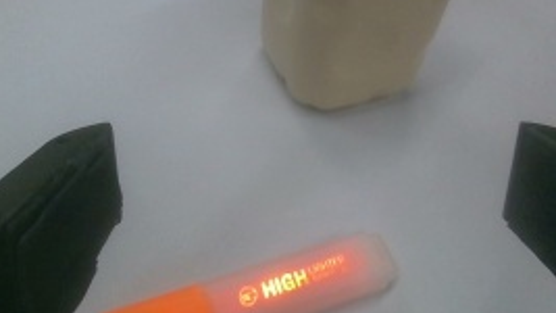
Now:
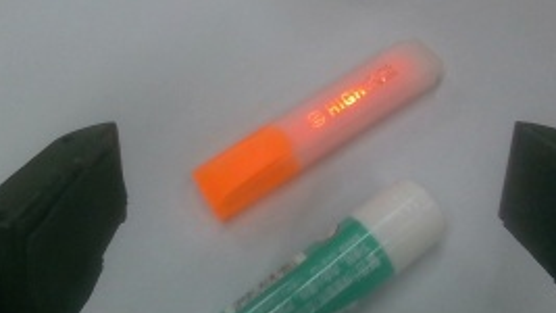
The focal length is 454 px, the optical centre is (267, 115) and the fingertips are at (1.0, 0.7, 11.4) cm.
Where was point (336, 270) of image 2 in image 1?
out of view
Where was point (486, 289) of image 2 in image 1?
out of view
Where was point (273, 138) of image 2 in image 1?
[196, 304]
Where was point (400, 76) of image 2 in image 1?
[349, 272]
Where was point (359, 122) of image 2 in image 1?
[293, 311]
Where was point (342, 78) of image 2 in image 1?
[291, 255]
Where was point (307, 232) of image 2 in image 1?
out of view
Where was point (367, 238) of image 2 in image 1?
out of view
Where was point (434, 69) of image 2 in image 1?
[386, 274]
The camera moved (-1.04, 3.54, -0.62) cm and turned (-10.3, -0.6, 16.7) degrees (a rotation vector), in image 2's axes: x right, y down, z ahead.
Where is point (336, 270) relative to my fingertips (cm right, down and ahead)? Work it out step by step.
In image 1: out of view, so can't triangulate
Depth ≈ 14.9 cm
Right of the camera = (x - centre x) · depth / focal length = (336 - 267) · 14.9 / 454 = 2.3 cm
Down from the camera = (y - centre y) · depth / focal length = (270 - 115) · 14.9 / 454 = 5.1 cm
From the fingertips = (right, down, depth) - fingertips = (2.3, 5.1, 14.9) - (1.0, 0.7, 11.4) = (1.3, 4.4, 3.5) cm
Would the fingertips close on that exact spot? no
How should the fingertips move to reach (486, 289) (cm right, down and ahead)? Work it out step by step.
In image 1: out of view, so can't triangulate
Depth ≈ 16.4 cm
Right of the camera = (x - centre x) · depth / focal length = (486 - 267) · 16.4 / 454 = 7.9 cm
Down from the camera = (y - centre y) · depth / focal length = (289 - 115) · 16.4 / 454 = 6.3 cm
From the fingertips = (right, down, depth) - fingertips = (7.9, 6.3, 16.4) - (1.0, 0.7, 11.4) = (6.9, 5.6, 5.0) cm
Would the fingertips close on that exact spot? no
